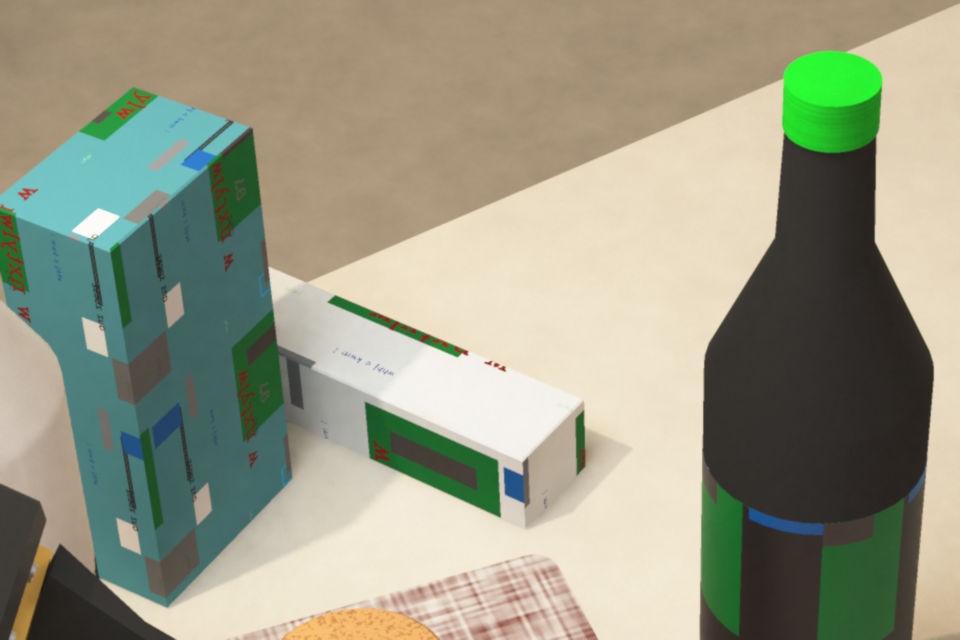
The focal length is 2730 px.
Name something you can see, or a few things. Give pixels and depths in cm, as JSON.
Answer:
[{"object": "box", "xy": [424, 404], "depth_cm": 112.3}]

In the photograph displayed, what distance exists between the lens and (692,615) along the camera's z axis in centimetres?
107.8

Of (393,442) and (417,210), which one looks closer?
(393,442)

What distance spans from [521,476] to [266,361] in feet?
0.369

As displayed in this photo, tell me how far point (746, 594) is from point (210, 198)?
0.254 meters

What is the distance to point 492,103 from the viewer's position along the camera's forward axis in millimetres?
2949

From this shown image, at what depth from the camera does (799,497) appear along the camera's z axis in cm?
89.3

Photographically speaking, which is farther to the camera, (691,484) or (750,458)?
(691,484)

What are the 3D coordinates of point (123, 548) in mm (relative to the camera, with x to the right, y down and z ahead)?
(-142, 91, 1084)

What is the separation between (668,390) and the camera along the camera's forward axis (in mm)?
1183

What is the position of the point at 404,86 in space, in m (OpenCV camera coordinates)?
(-0.082, -0.255, 2.980)

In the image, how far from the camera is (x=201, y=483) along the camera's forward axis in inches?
42.68

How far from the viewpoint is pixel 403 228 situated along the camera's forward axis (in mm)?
2783

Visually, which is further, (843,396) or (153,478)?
(153,478)

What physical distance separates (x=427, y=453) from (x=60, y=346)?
0.176 m

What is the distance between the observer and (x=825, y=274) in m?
0.861

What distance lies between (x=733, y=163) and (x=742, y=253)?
2.76 inches

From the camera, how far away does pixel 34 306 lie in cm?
102.2
